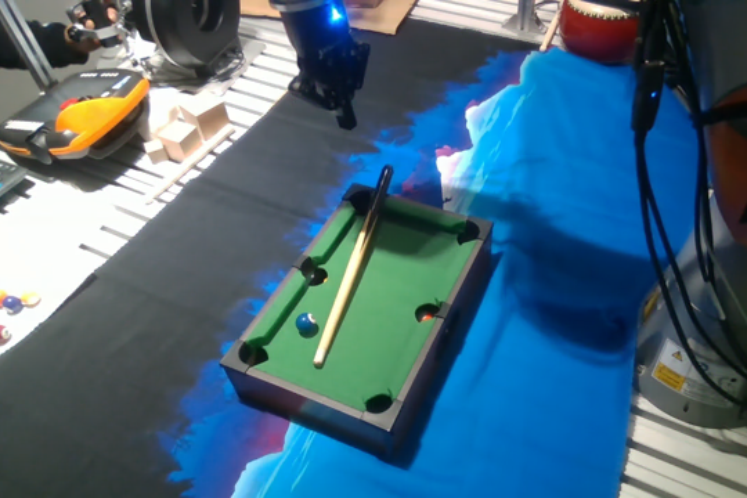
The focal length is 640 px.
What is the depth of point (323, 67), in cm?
75.6
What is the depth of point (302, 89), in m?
0.743
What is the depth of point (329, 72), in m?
0.758
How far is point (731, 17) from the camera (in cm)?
46.1
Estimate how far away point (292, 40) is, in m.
0.734
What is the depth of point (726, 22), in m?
0.466
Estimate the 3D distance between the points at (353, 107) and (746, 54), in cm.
48.4
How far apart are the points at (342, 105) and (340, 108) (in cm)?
0.8
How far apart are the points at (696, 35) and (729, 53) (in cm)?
3.4
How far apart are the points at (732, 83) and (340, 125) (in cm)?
48.4
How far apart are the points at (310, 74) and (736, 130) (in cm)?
47.3
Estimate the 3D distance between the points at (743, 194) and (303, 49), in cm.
49.0
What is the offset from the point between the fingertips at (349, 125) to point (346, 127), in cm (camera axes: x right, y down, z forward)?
-0.2, 0.5, -1.0
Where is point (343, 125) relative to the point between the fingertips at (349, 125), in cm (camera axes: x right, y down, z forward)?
-0.5, 0.3, -1.6
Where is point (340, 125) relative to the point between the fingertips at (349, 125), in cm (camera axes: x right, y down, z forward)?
-0.8, 0.4, -1.9
